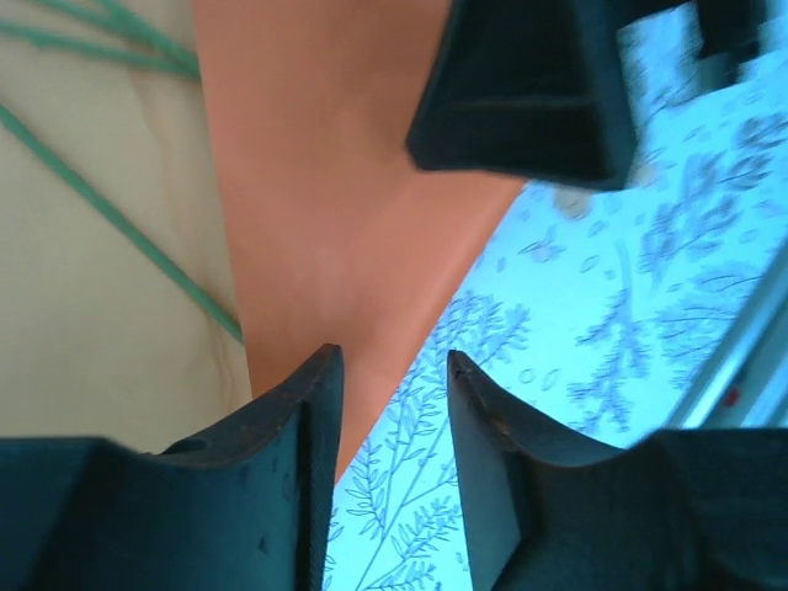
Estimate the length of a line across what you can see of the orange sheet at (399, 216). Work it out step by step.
True size ≈ 12.5 cm
Edges: (229, 243), (512, 199)
Apparent size = √((512 - 229)² + (243 - 199)²) = 286 px
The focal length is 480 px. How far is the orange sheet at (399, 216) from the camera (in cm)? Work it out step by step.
Depth = focal length · true size / apparent size = 480 · 12.5 / 286 = 21.0 cm
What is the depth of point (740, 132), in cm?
23.3
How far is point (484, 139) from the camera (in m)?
0.144
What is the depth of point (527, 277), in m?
0.219
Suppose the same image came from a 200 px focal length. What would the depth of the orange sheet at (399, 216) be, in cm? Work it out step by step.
Depth = focal length · true size / apparent size = 200 · 12.5 / 286 = 8.7 cm
